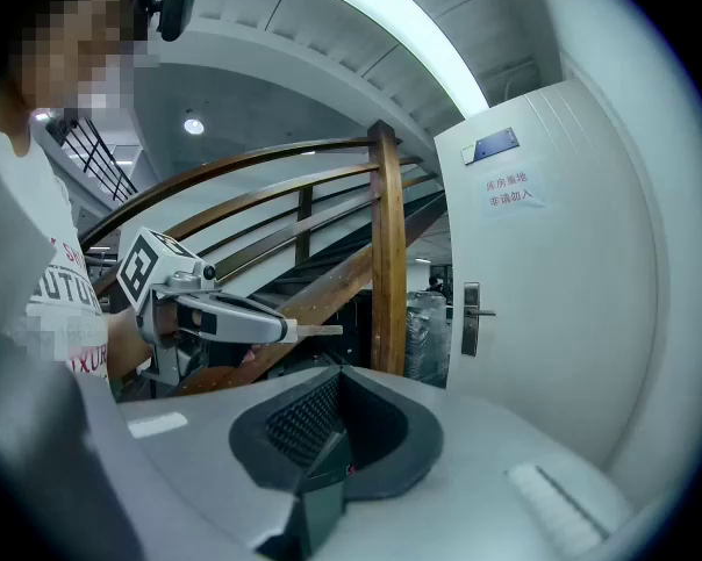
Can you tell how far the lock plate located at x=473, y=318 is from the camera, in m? 0.717 metres
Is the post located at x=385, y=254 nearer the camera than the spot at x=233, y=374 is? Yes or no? No
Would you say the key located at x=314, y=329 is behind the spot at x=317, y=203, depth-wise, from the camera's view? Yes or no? No
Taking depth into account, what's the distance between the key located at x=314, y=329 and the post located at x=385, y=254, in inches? 36.6 inches
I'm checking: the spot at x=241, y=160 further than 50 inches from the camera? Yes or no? No
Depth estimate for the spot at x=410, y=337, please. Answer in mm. 1467 millimetres
